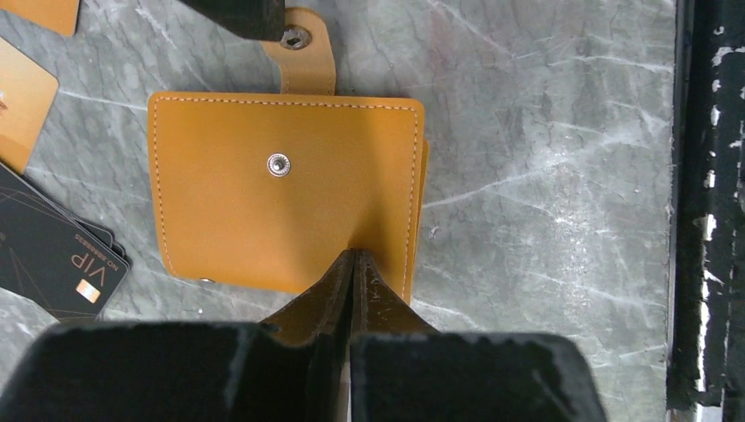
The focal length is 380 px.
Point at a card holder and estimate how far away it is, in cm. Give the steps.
Pixel: (282, 189)
Opposite edges: (148, 136), (427, 162)
Apparent size = sqrt((427 - 148)^2 + (162 - 136)^2) = 280 px
Actual size ≈ 10.7 cm
Distance from the camera = focal length * actual size / apparent size = 380 * 10.7 / 280 = 14.5 cm
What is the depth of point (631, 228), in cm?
14.5
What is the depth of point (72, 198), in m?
0.178
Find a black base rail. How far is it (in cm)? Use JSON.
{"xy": [708, 211], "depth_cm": 13.9}
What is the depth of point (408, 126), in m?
0.131
